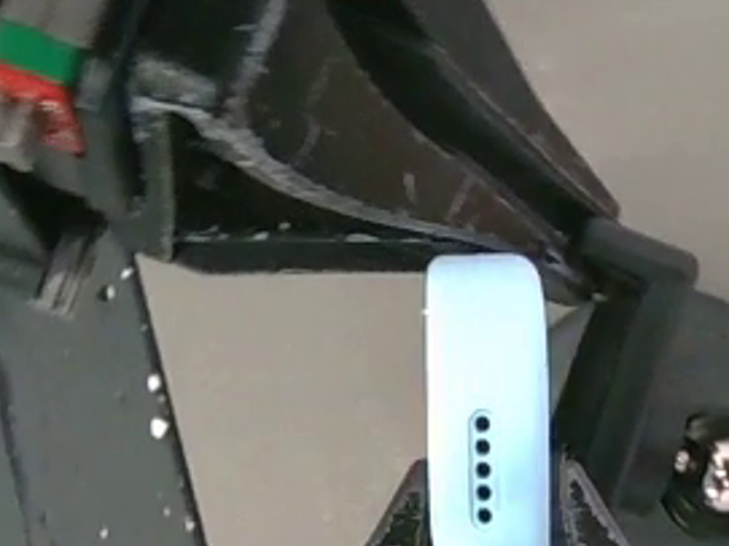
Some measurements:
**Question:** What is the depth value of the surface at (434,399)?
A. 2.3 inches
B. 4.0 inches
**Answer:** B

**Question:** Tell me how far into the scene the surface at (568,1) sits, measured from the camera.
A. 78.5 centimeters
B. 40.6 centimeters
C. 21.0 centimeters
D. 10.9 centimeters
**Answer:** B

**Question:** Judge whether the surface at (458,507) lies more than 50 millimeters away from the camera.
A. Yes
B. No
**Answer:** A

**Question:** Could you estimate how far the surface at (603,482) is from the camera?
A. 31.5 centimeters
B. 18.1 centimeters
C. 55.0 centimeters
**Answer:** B

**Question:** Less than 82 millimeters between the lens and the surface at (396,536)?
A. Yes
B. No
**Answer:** B

